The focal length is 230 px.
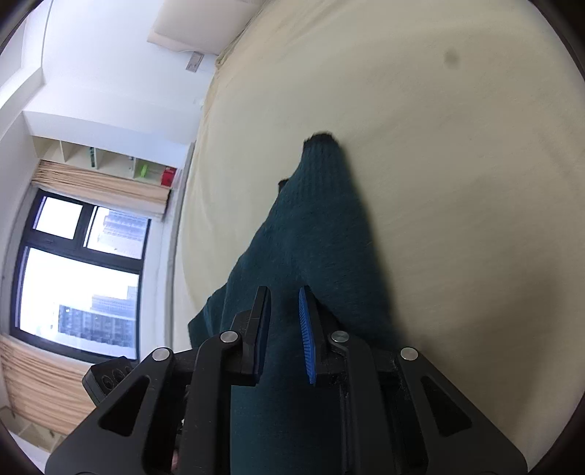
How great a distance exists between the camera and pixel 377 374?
0.057m

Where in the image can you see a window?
(80, 278)

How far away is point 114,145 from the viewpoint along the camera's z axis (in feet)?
4.701

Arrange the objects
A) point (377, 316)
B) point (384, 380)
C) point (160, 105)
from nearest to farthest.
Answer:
1. point (384, 380)
2. point (377, 316)
3. point (160, 105)

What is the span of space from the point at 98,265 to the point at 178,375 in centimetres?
261.0

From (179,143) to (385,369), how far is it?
2.007m

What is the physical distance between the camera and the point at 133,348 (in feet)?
5.795

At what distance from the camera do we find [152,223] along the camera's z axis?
87.32 inches

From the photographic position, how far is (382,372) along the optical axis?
62 millimetres

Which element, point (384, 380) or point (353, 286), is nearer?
point (384, 380)

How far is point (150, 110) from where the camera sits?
145.6 cm

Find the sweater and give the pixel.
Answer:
(314, 227)

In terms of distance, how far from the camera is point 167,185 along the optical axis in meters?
2.163

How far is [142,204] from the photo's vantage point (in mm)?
1982

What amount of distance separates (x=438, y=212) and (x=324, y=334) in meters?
0.071

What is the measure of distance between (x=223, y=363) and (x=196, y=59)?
180.2 cm

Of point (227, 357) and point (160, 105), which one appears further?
point (160, 105)

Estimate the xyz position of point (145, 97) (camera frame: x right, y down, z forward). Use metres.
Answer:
(-1.196, -1.172, 1.332)

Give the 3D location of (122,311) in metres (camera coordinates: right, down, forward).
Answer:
(-1.750, 0.763, 1.821)
